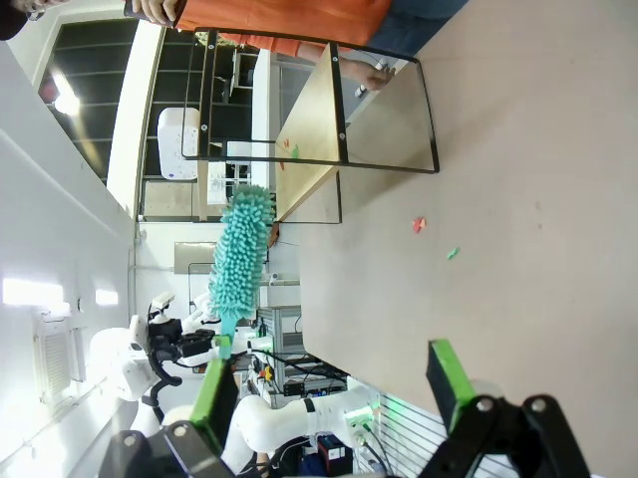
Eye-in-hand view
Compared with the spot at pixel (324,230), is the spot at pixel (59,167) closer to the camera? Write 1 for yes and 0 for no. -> 0
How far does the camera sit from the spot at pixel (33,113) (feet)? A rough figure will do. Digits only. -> 7
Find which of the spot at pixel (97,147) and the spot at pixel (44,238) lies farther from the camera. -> spot at pixel (97,147)
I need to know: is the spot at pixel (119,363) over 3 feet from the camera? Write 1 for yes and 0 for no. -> 0
